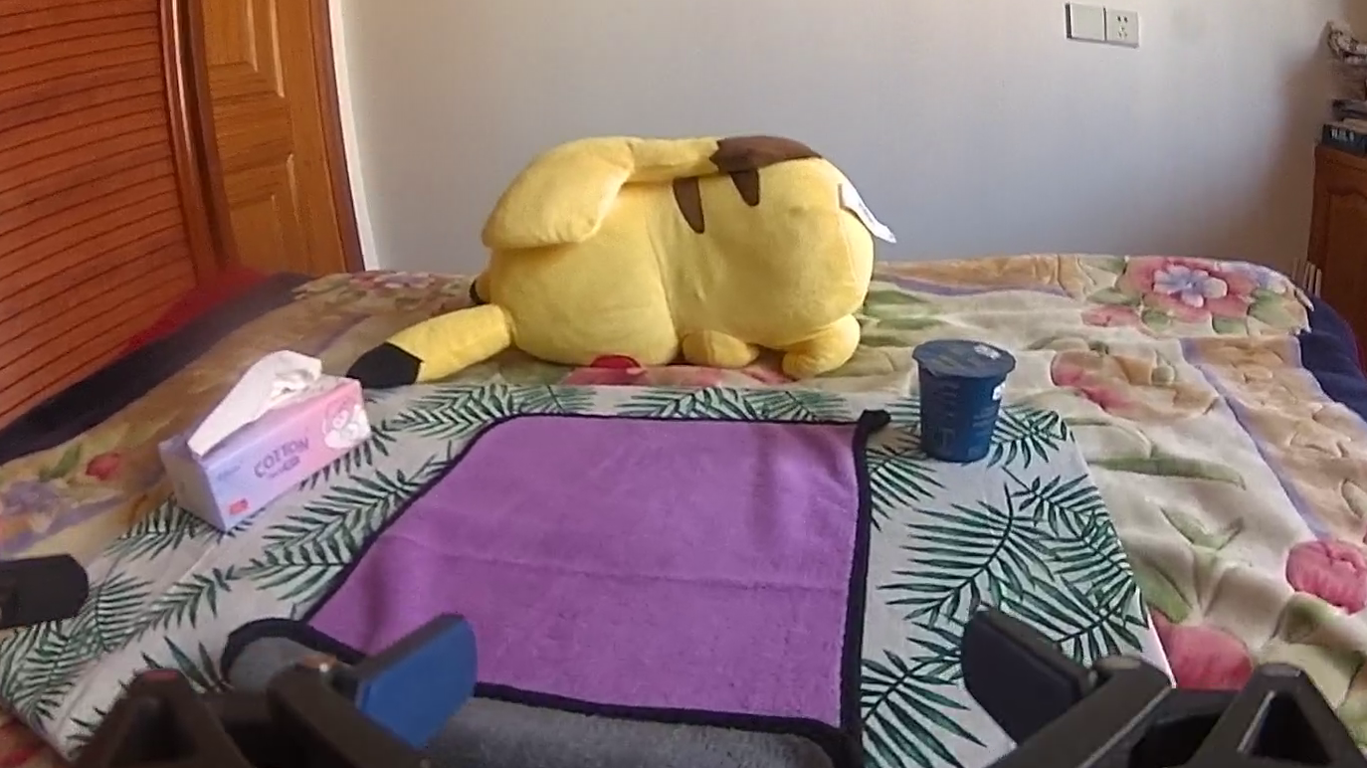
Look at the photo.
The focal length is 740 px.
Which border of the image, left or right, is nearer to the dark blue cup?
Answer: right
Looking at a transparency of this image from its reverse side, is the dark blue cup to the left or right?
Answer: left
